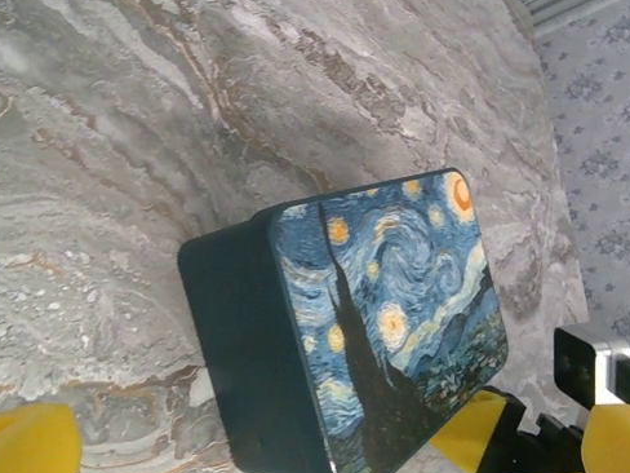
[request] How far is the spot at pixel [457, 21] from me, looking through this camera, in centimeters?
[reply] 53.6 centimeters
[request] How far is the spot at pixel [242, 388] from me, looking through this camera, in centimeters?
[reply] 23.4 centimeters
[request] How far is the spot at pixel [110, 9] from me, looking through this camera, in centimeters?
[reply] 25.2 centimeters
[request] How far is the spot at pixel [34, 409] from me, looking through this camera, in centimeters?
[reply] 8.6 centimeters
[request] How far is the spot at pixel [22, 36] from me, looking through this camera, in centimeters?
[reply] 22.0 centimeters
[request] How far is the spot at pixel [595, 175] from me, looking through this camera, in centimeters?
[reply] 71.9 centimeters
